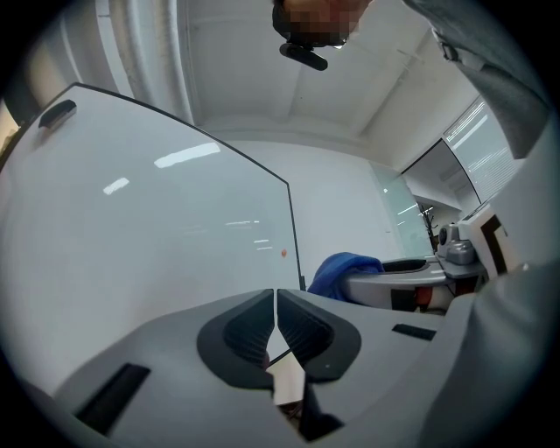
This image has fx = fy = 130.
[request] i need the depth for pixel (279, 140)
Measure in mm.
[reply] roughly 1419 mm
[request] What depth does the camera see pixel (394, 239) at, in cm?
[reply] roughly 117.4 cm
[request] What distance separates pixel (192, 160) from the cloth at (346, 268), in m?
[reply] roughly 0.508 m
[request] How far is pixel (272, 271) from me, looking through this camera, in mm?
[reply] roughly 520 mm
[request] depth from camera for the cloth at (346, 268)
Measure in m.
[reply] roughly 0.122 m
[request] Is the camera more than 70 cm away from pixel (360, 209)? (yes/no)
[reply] yes
